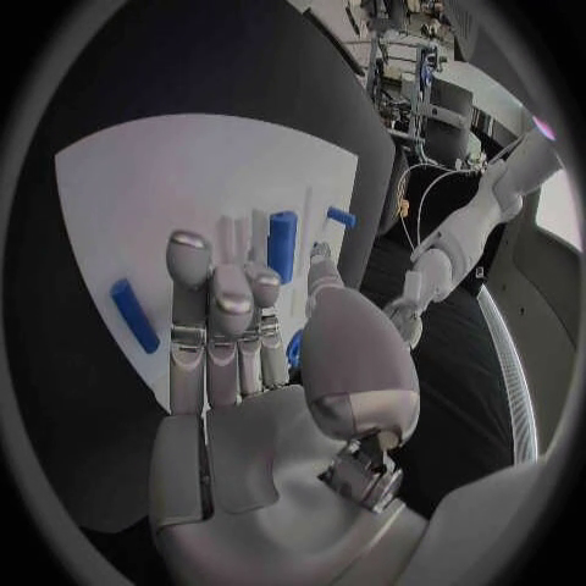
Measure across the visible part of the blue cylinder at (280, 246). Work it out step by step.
Physical size ≈ 2.7 cm
Endpoints: (268, 246), (295, 248)
Apparent size = √((295 - 268)² + (248 - 246)²) = 27 px
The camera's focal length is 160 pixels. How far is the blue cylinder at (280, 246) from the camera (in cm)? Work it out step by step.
Depth = focal length × physical size / apparent size = 160 × 2.7 / 27 = 16.0 cm
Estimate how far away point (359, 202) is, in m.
0.357
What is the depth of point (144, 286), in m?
0.096
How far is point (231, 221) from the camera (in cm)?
13.7
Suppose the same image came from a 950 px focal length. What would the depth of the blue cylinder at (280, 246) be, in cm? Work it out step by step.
Depth = focal length × physical size / apparent size = 950 × 2.7 / 27 = 95.0 cm
